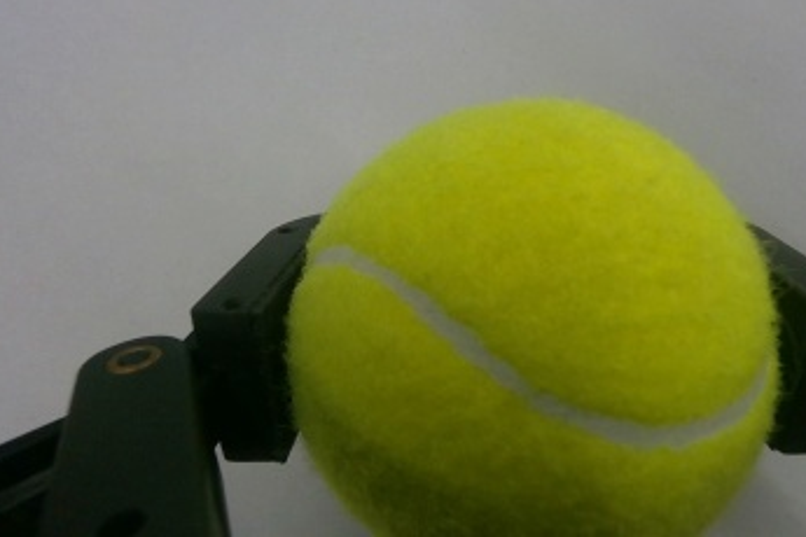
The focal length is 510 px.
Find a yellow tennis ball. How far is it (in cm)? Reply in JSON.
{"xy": [533, 339], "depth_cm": 5.6}
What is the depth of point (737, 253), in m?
0.065
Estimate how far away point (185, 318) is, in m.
0.121
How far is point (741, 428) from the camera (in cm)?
6.1
